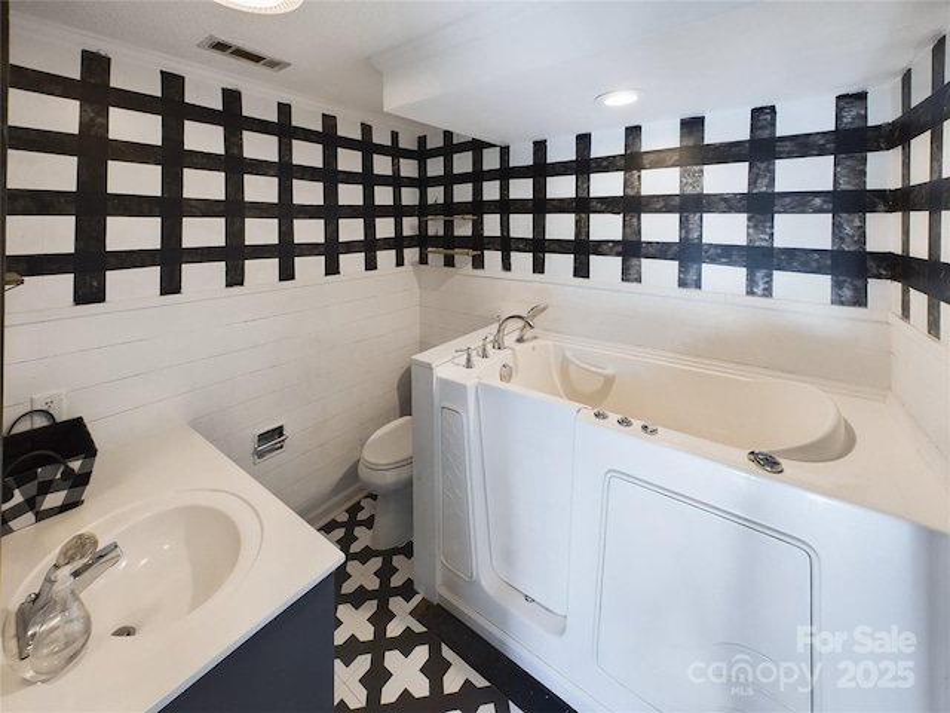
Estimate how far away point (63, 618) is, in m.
0.861
